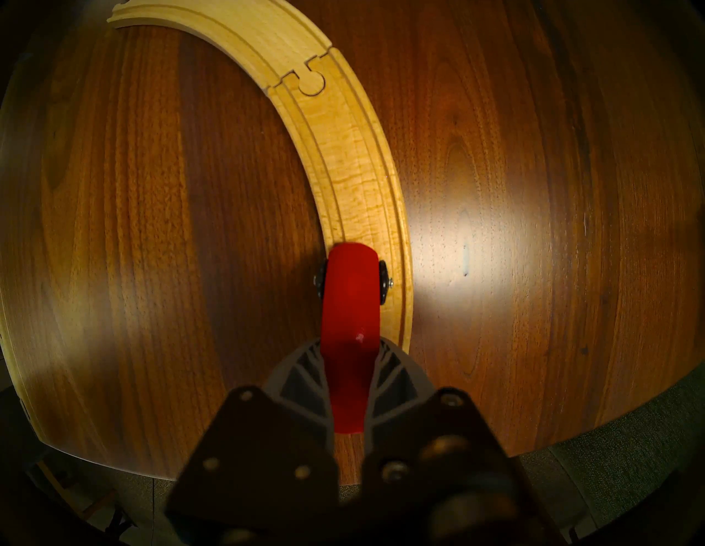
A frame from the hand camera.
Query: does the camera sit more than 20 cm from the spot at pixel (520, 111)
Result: no
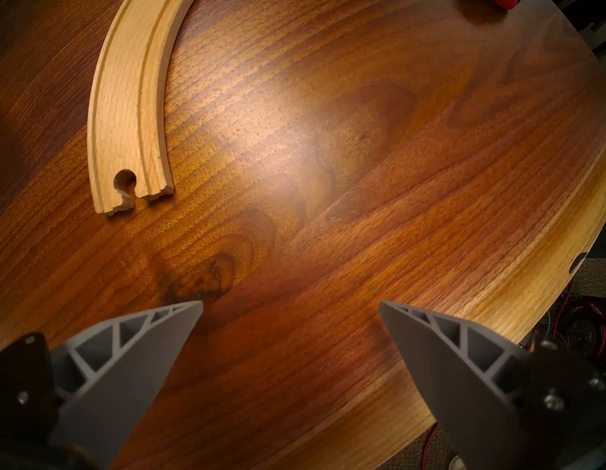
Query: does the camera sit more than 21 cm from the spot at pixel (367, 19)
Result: no
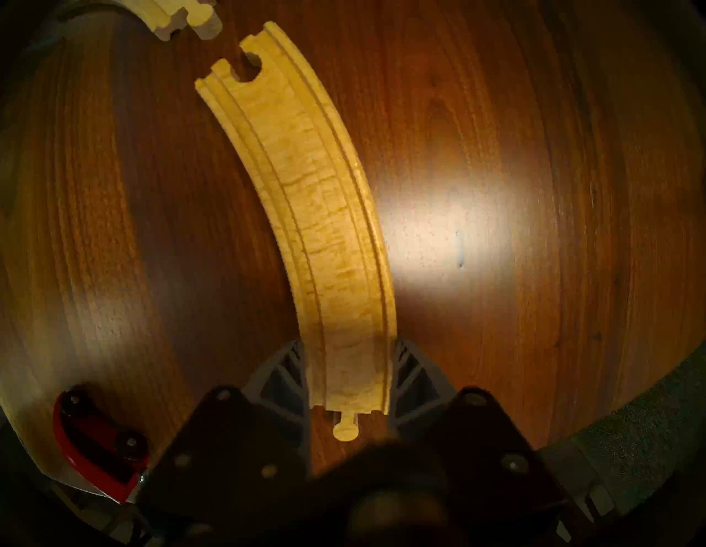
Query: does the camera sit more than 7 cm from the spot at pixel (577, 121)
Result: yes
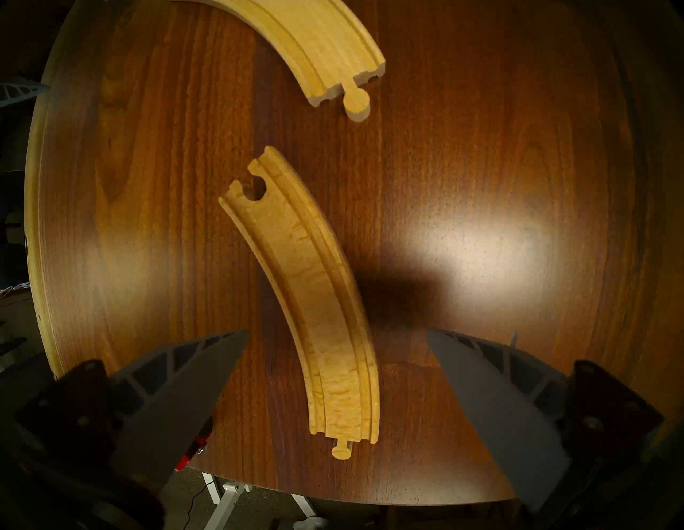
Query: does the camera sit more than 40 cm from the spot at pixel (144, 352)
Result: no
